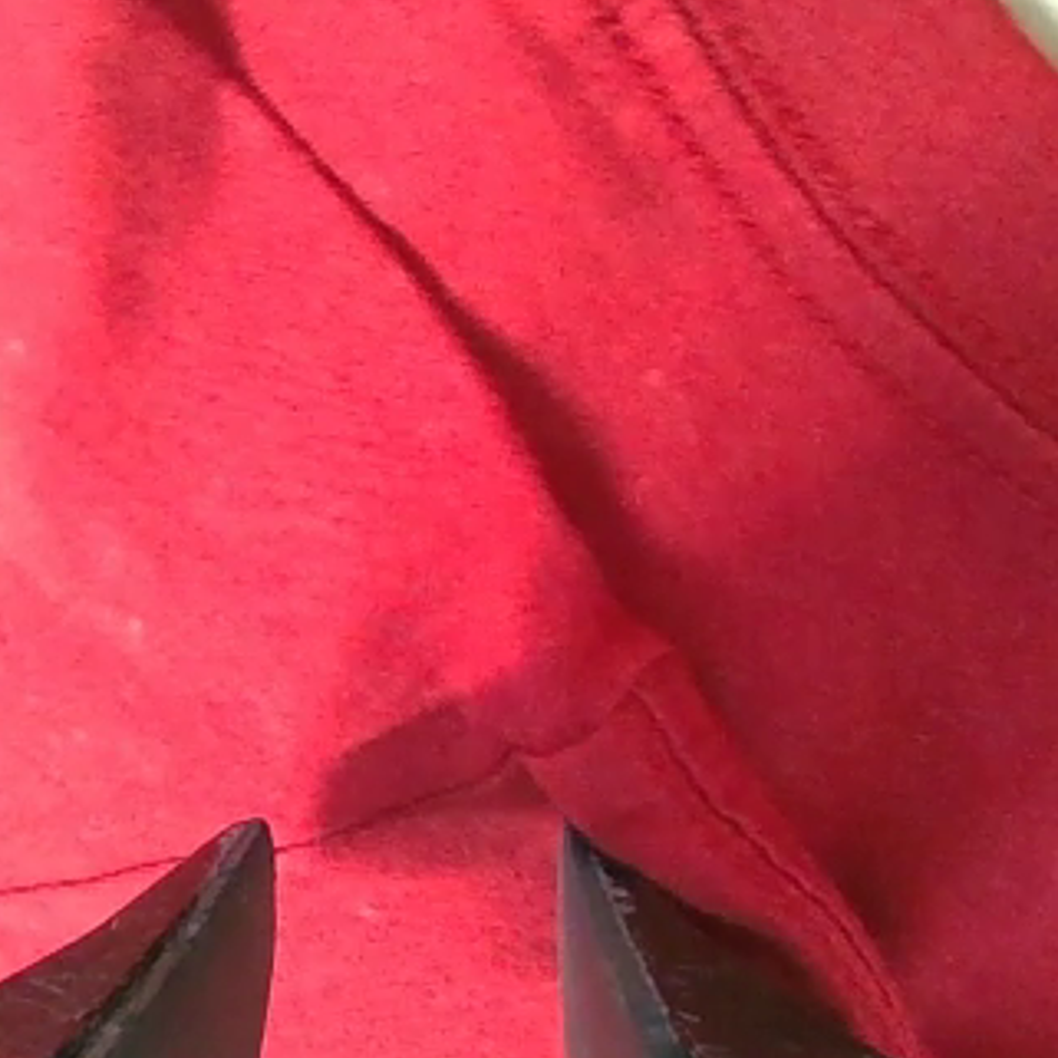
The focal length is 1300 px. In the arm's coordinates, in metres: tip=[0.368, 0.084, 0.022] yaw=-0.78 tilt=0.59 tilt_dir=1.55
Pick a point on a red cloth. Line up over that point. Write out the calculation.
Red cloth: pixel (31, 400)
Going straight down, the gripper lands at: (443, 824)
Offset right in the image ≈ -0.049 m
Offset up in the image ≈ 0.048 m
Image right, in the arm's axes = (cos(yaw), sin(yaw)) = (cos(-0.78), sin(-0.78)) = (0.711, -0.703)
Image up, in the arm's axes = (-sin(yaw), cos(yaw)) = (0.703, 0.711)
Move = offset right × image right + offset up × image up = -0.049 × (0.711, -0.703) + 0.048 × (0.703, 0.711) = (-0.001, 0.069) m
New position = tip + move = (0.368, 0.084) + (-0.001, 0.069) = (0.367, 0.153) m
Length of the move = √((-0.001)² + 0.069²) = 0.069 m
Lined up already (within 0.02 m)? 0.069 ≥ 0.02, so no
